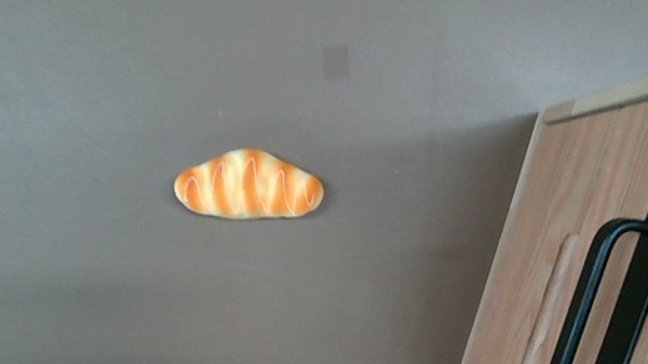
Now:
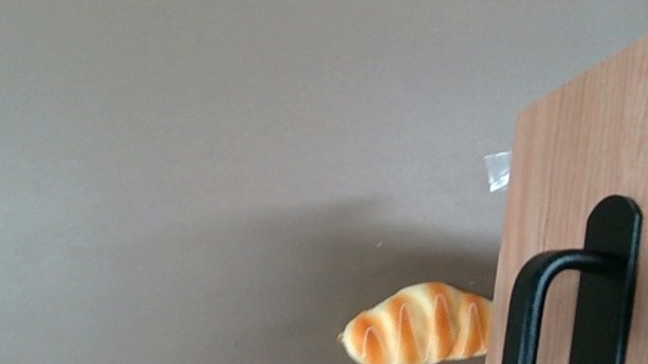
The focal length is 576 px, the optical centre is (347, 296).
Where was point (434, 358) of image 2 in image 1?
[243, 211]
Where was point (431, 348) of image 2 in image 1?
[240, 201]
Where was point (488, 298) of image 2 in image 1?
[309, 172]
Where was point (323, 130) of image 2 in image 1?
[180, 8]
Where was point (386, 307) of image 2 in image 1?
[209, 164]
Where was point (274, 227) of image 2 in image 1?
[132, 86]
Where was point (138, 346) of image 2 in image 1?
[19, 168]
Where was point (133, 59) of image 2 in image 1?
out of view
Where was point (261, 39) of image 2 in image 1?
out of view
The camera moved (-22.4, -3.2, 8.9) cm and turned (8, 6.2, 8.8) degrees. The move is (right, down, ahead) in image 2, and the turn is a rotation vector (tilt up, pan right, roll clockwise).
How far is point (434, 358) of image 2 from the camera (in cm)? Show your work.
Same point in image 1: (243, 211)
Lens distortion: small
Corrected for the turn = (243, 211) rotated by (-8, -6.2, -8.8) degrees = (173, 313)
Parallax in x = 173 − 434 = -261 px
Pixels from centre = 173 − 347 = -174 px
Depth = (focal length × move right − pixels from centre × move ahead) ÷ parallax = (576 × (-22.4) − (-174) × 8.9) ÷ (-261) = (-12902.4 − (-1548.6)) ÷ (-261) = -11353.8 ÷ (-261) = 43.5 cm
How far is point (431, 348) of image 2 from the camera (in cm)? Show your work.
Same point in image 1: (240, 201)
Lens distortion: small
Corrected for the turn = (240, 201) rotated by (-8, -6.2, -8.8) degrees = (168, 303)
Parallax in x = 168 − 431 = -263 px
Pixels from centre = 168 − 347 = -179 px
Depth = (focal length × move right − pixels from centre × move ahead) ÷ parallax = (576 × (-22.4) − (-179) × 8.9) ÷ (-263) = (-12902.4 − (-1593.1)) ÷ (-263) = -11309.3 ÷ (-263) = 43.0 cm
